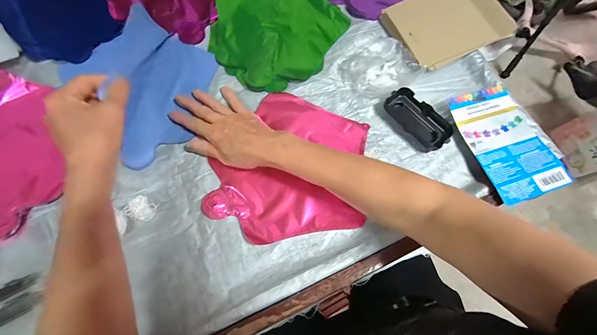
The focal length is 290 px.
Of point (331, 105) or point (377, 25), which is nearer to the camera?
point (331, 105)

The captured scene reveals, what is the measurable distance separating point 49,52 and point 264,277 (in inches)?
19.42

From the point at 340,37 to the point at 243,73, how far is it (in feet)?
0.606

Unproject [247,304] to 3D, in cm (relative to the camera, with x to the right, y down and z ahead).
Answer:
(-6.4, 17.1, 35.4)

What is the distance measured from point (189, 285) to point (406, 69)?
0.468 m

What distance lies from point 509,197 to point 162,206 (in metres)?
0.489

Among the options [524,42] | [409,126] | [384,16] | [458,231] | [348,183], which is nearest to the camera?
[458,231]

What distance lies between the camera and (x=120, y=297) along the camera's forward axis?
0.276 metres

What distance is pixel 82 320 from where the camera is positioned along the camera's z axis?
0.237m

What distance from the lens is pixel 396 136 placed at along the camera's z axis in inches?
18.14

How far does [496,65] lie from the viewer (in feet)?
4.638

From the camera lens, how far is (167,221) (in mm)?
387

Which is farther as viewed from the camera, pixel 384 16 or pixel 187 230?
pixel 384 16

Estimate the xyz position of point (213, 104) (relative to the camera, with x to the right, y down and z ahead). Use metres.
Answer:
(-0.132, -0.098, 0.439)

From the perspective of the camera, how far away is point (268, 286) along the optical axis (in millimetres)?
363

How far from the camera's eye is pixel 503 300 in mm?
268

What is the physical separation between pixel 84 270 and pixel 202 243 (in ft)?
0.483

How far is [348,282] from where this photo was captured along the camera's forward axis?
14.82 inches

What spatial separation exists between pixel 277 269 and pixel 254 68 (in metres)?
0.317

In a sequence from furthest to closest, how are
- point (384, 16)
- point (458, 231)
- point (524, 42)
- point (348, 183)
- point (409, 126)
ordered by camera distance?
point (524, 42) → point (384, 16) → point (409, 126) → point (348, 183) → point (458, 231)

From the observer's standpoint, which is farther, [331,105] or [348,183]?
[331,105]

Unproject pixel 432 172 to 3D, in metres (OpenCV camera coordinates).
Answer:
(0.206, 0.009, 0.446)

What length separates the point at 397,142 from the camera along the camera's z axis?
0.459 metres
